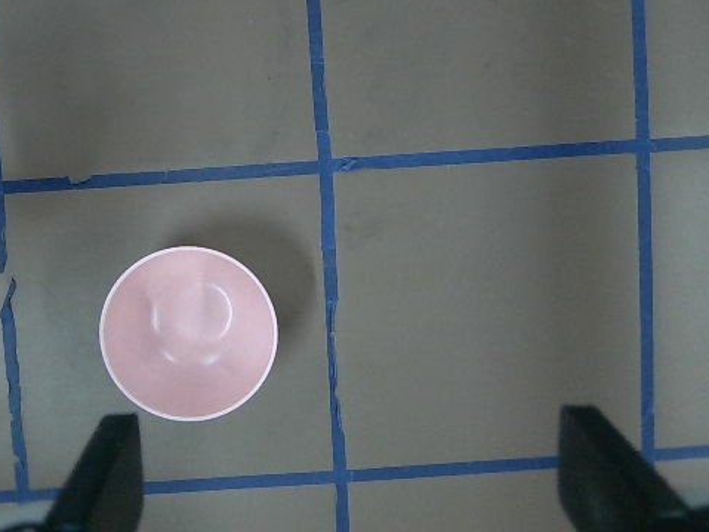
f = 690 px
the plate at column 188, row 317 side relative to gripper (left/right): left
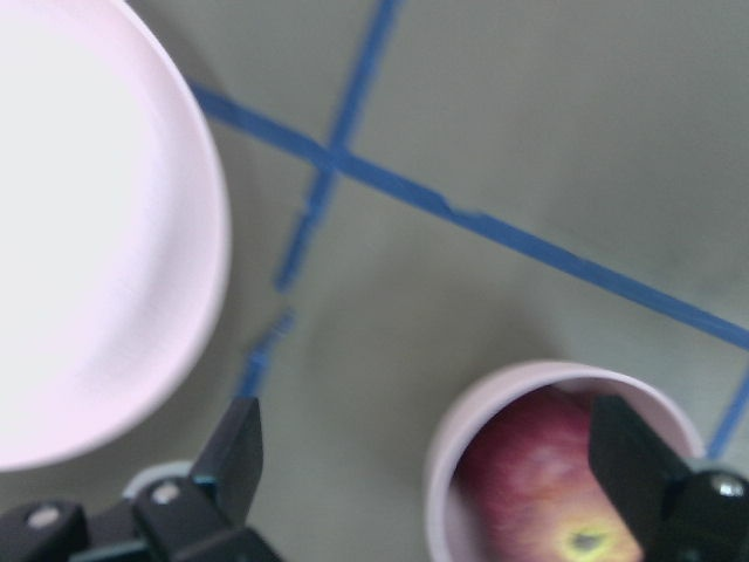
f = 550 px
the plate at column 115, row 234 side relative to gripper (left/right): left
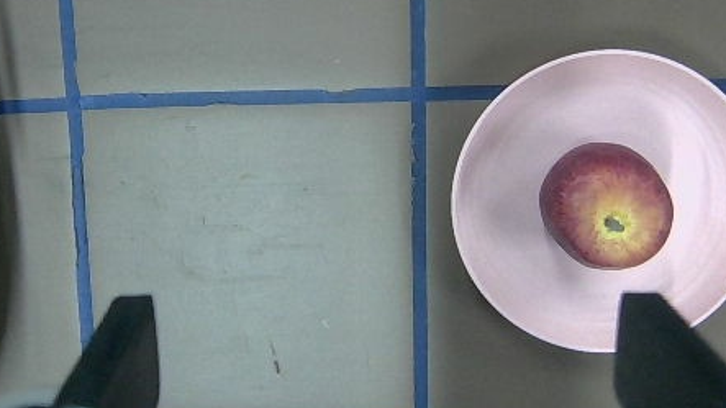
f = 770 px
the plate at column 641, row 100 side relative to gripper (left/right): right
